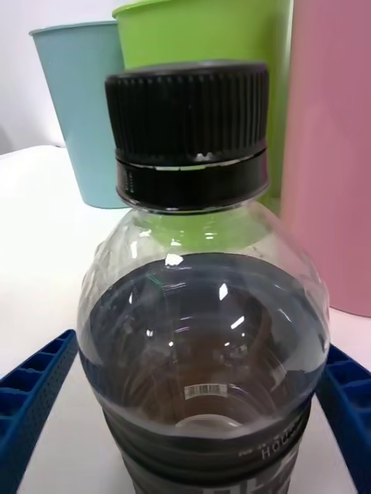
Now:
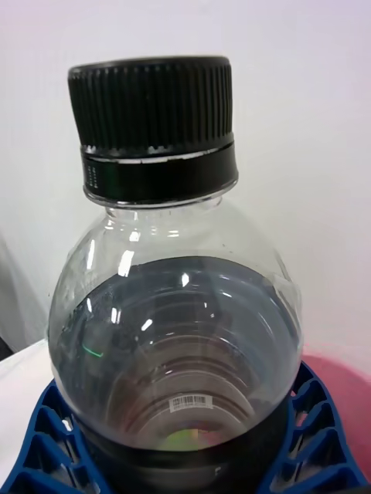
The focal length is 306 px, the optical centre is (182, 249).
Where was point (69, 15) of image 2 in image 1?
out of view
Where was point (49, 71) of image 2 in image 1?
out of view
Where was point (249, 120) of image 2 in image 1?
out of view
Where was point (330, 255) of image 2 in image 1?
out of view
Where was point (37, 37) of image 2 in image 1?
out of view
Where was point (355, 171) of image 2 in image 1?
out of view
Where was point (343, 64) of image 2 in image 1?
out of view
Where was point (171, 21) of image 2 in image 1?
out of view
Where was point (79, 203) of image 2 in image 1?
out of view
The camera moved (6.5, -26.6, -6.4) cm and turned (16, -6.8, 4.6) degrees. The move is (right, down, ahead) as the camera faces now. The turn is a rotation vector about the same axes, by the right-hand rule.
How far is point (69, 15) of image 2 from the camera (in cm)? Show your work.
Match in image 1: out of view, so can't triangulate
Estimated depth ≈ 45.6 cm
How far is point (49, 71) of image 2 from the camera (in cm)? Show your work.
Match in image 1: out of view, so can't triangulate
Estimated depth ≈ 53.7 cm
